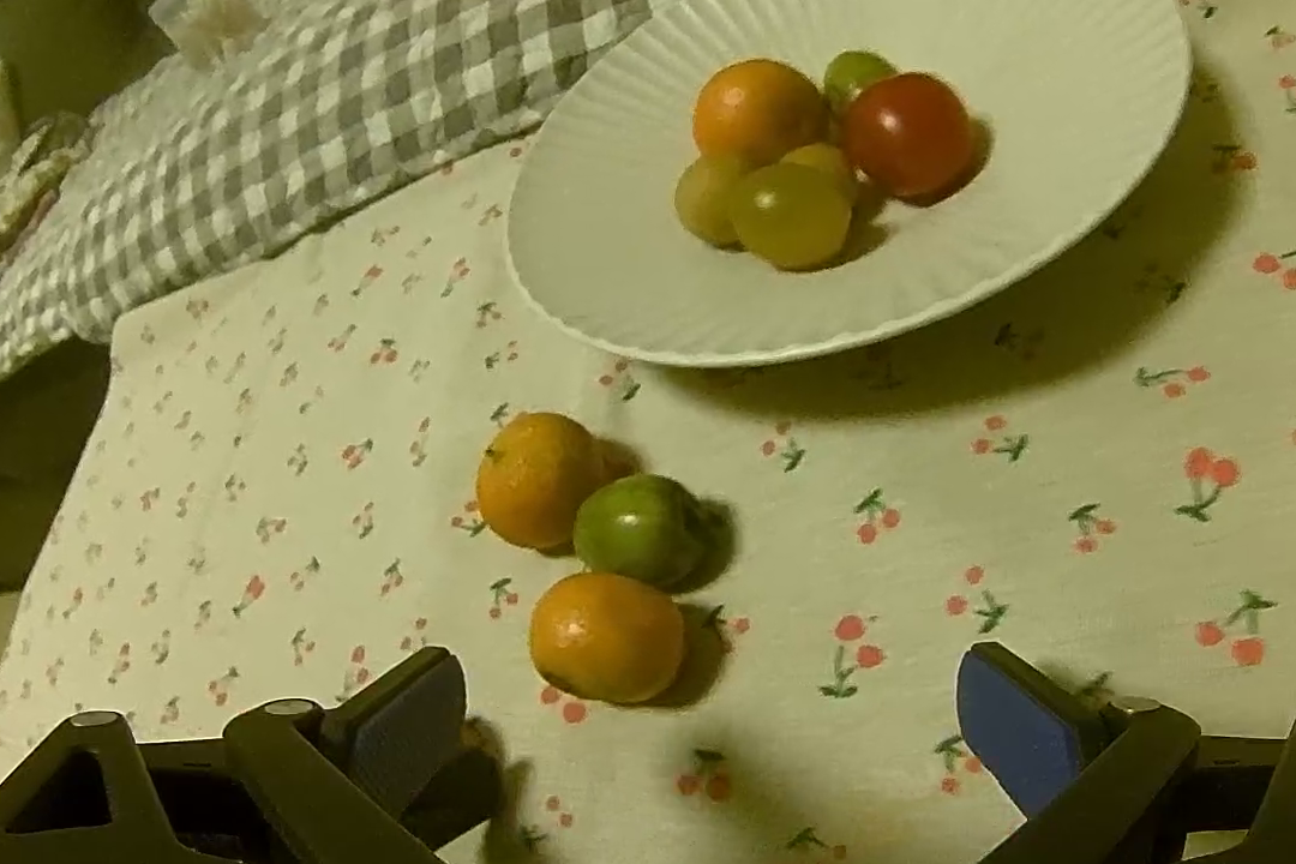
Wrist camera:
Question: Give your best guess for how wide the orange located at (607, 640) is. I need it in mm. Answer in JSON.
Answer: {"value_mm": 35}

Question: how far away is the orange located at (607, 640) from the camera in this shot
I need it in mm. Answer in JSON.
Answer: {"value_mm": 186}

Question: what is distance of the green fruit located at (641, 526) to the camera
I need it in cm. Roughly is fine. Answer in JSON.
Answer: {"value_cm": 20}

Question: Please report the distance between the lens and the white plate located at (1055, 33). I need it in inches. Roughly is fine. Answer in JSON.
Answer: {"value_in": 9}

